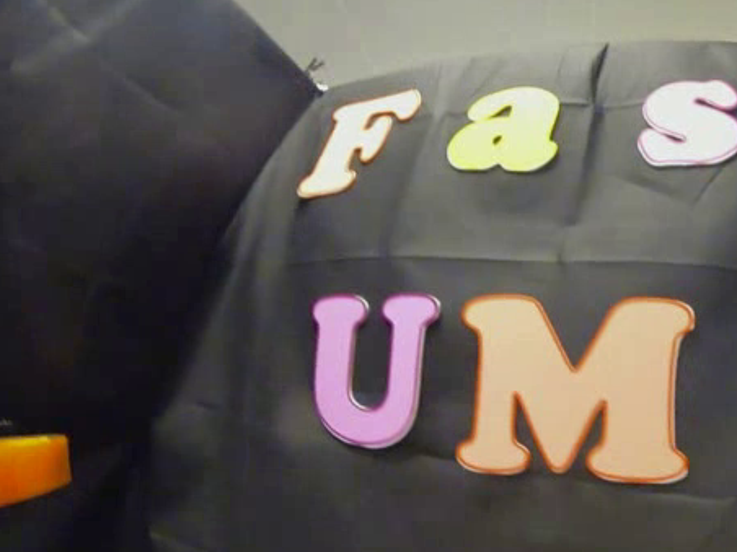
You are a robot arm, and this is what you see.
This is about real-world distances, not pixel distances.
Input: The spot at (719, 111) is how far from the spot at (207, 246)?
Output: Around 111.0 cm.
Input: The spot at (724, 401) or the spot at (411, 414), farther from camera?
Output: The spot at (411, 414), it's more distant.
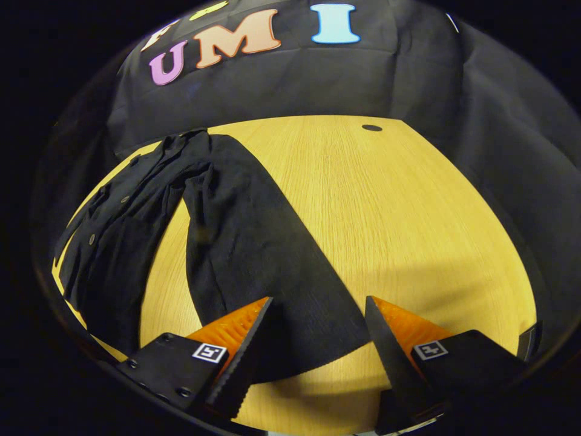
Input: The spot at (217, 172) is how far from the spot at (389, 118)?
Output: Around 62.2 cm.
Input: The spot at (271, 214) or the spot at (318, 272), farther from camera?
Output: The spot at (271, 214), it's more distant.
